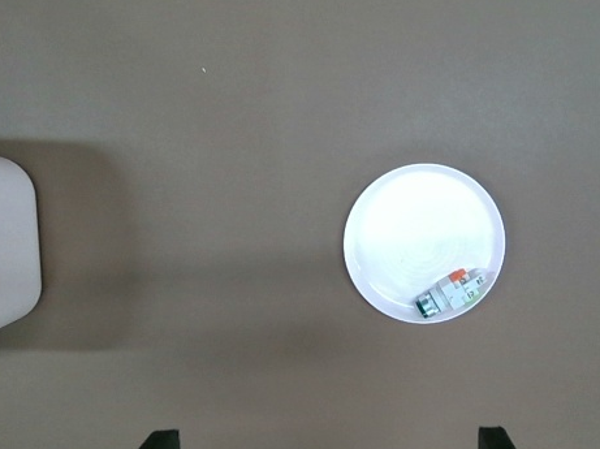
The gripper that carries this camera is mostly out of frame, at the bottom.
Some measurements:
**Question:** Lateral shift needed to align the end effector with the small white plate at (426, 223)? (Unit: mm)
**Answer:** right by 88

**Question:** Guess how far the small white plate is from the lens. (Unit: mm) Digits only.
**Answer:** 588

